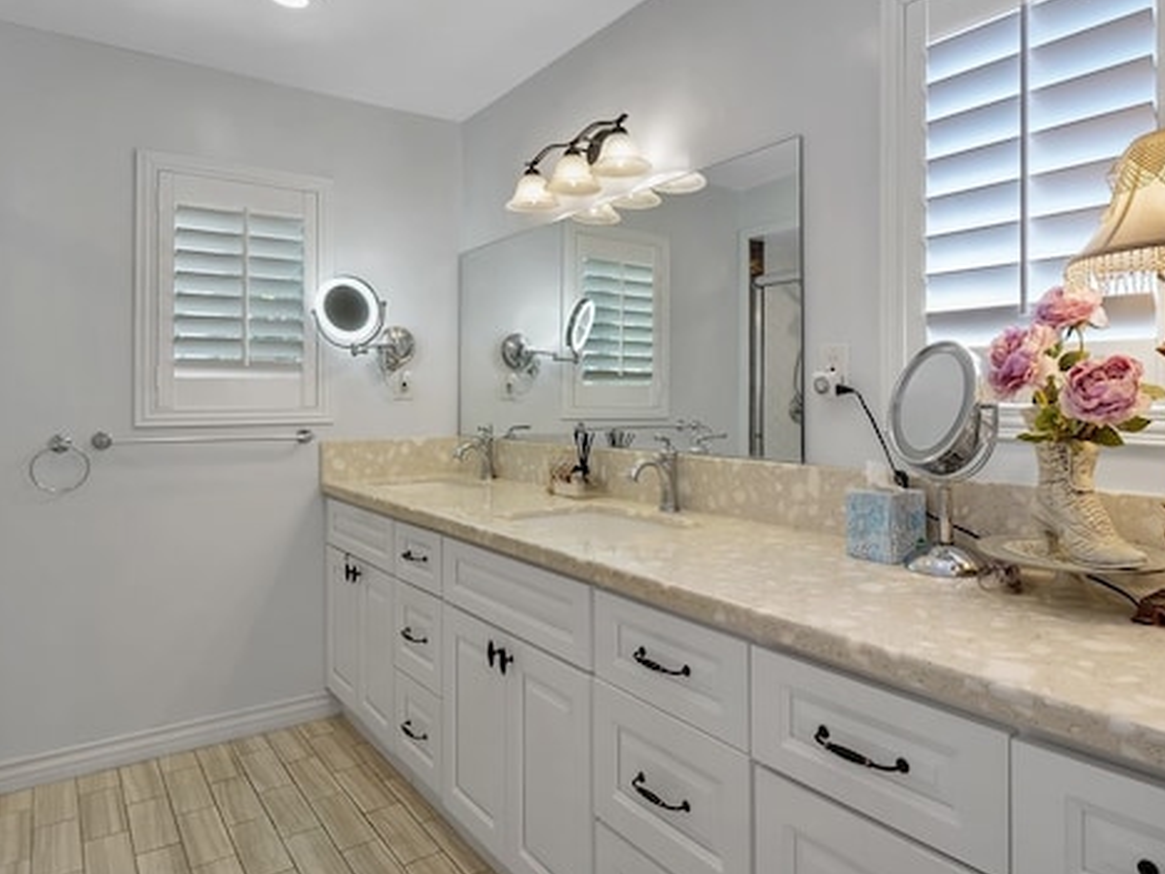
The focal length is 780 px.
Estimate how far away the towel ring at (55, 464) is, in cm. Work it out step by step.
Endpoints: (26, 465), (92, 464)
Real size ≈ 20.8 cm
Size in pixels = √((92 - 26)² + (465 - 464)²) = 66 px
Distance = focal length · real size / size in pixels = 780 · 20.8 / 66 = 245.8 cm
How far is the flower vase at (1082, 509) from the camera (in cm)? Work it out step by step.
Endpoints: (1047, 441), (1104, 568)
Real size ≈ 21.7 cm
Size in pixels = √((1104 - 1047)² + (568 - 441)²) = 139 px
Distance = focal length · real size / size in pixels = 780 · 21.7 / 139 = 121.8 cm
